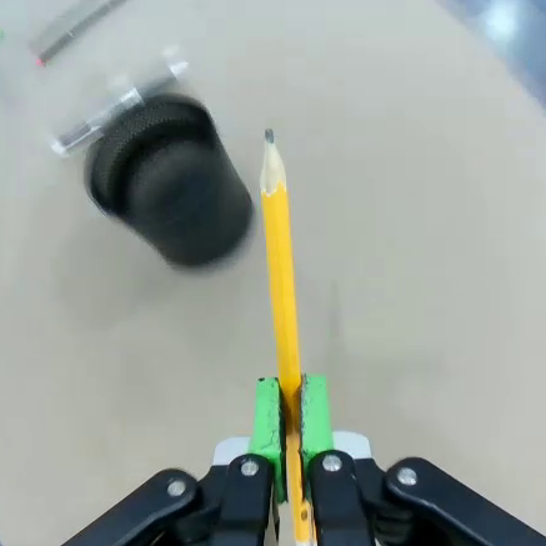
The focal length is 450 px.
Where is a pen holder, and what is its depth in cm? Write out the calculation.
Position in the image: (170, 160)
Endpoints: (112, 215), (227, 157)
Size in pixels = sqrt((227 - 112)^2 + (215 - 157)^2) = 129 px
Physical size ≈ 7.6 cm
Distance = focal length * physical size / size in pixels = 450 * 7.6 / 129 = 26.5 cm
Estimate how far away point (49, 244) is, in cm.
34.9
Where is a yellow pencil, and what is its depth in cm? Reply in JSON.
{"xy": [287, 366], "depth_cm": 14.2}
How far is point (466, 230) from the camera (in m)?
0.311
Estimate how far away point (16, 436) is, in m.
0.322
